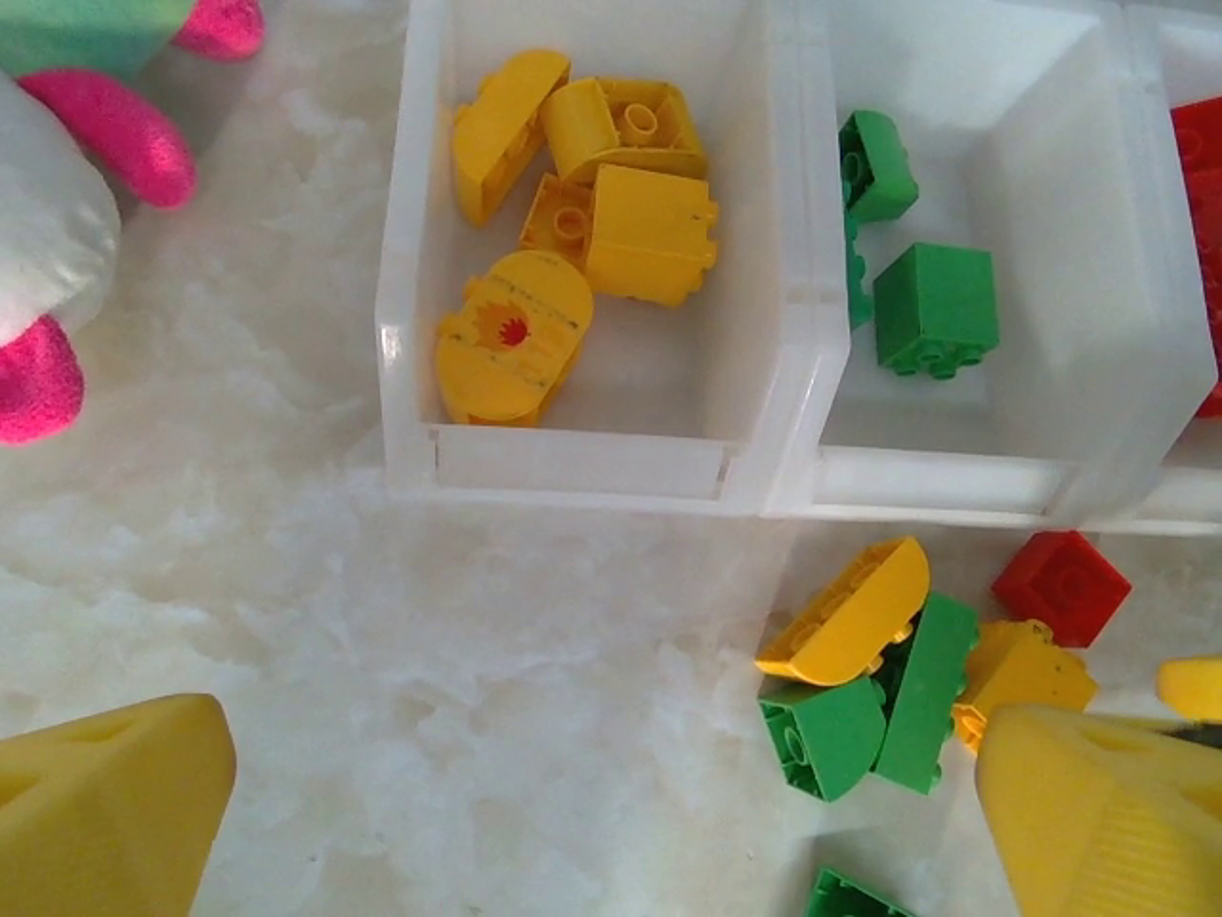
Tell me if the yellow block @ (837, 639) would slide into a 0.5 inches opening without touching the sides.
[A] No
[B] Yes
[A] No

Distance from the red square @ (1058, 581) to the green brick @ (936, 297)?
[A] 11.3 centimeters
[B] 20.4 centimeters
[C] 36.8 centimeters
[A] 11.3 centimeters

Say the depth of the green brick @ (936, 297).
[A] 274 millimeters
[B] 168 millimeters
[A] 274 millimeters

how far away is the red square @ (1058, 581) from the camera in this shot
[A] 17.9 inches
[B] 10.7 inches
[B] 10.7 inches

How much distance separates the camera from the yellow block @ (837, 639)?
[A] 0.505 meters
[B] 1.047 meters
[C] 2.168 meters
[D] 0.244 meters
[D] 0.244 meters

